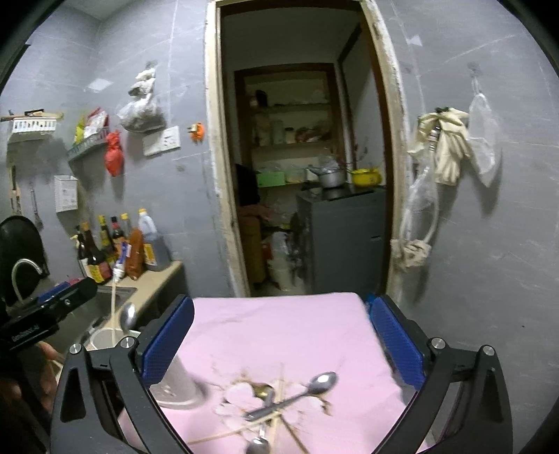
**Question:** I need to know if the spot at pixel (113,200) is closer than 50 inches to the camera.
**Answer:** yes

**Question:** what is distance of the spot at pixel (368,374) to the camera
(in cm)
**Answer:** 30.5 centimetres

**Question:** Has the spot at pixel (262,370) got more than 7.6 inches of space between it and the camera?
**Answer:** yes

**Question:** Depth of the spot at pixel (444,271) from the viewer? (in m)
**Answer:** 0.658 metres

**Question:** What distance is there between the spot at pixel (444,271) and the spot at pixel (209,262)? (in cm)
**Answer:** 96.4 centimetres

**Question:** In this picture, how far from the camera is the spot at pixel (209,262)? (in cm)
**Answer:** 85.8 centimetres

